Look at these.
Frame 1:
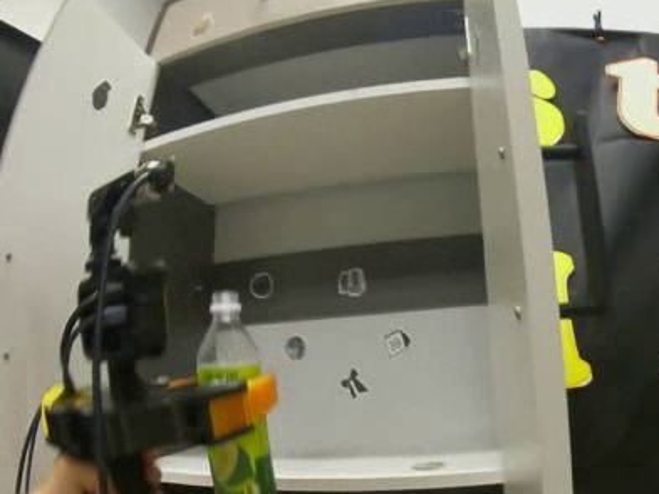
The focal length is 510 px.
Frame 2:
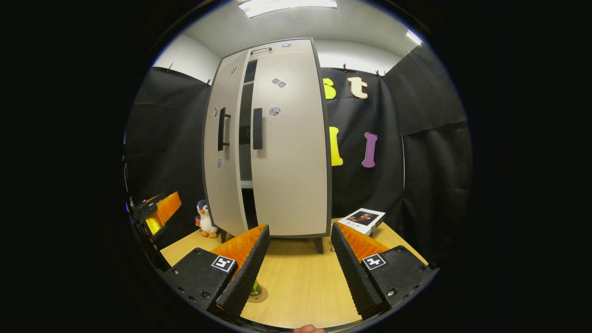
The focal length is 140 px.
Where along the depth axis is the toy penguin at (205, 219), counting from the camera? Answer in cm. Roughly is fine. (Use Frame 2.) The toy penguin at (205, 219) has a depth from the camera of 55 cm.
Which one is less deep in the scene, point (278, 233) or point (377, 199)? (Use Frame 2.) Point (278, 233) and point (377, 199) differ in depth, and the closer of them is point (278, 233).
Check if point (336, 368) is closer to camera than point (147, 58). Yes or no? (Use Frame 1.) No.
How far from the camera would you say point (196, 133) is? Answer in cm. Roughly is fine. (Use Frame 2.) Looking through the camera, point (196, 133) is about 82 cm away.
